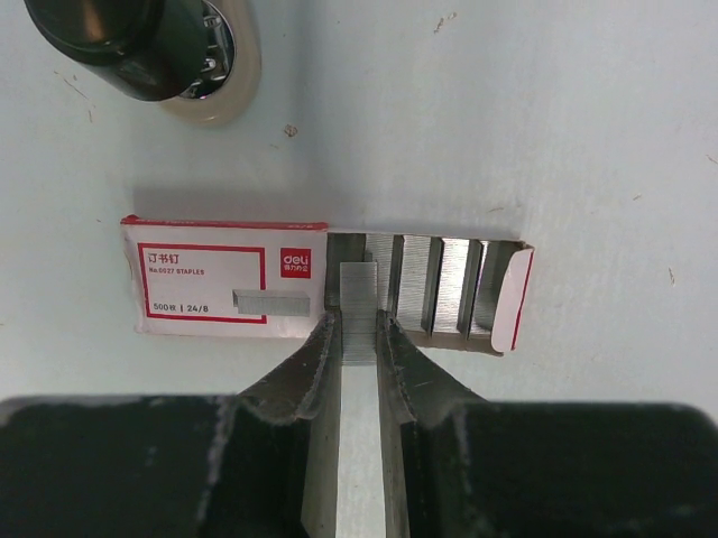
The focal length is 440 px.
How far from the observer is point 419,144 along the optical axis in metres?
0.143

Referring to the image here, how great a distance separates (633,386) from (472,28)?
140 millimetres

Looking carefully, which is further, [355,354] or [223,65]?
[355,354]

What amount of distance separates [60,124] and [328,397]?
0.134m

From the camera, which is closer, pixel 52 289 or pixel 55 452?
pixel 55 452

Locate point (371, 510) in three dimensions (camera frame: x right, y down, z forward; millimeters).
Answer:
(3, 100, 182)

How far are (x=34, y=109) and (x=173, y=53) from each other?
0.302 ft

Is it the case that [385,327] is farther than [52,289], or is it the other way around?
[52,289]

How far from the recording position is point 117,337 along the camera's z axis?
0.163 metres

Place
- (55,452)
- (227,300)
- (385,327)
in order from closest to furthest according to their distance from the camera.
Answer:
(55,452) → (385,327) → (227,300)

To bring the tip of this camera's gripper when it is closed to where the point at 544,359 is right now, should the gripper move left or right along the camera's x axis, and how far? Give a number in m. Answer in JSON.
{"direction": "right", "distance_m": 0.068}

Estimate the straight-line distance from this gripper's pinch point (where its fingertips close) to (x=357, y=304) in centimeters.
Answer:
0.6

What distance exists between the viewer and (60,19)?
77 mm

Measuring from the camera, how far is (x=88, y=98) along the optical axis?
14.2cm

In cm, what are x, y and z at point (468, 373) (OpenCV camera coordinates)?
(3.9, 3.8, 16.4)

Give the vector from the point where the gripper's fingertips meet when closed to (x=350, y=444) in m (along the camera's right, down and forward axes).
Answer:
(-0.004, 0.052, 0.024)

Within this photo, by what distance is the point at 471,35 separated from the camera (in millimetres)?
134

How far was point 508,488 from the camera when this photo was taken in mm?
30

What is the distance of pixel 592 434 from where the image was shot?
0.032 meters

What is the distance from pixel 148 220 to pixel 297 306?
5.6 cm

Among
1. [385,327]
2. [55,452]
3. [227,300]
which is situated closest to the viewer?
[55,452]

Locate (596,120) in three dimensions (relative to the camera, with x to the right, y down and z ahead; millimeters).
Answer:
(75, -49, 140)

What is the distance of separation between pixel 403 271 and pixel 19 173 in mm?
136

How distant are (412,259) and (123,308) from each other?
107mm

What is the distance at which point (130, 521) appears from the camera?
0.093 ft

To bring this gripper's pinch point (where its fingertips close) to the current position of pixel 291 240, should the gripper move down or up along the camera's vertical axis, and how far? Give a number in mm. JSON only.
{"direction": "up", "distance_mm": 27}

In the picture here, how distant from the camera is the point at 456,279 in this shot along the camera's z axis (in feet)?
0.486
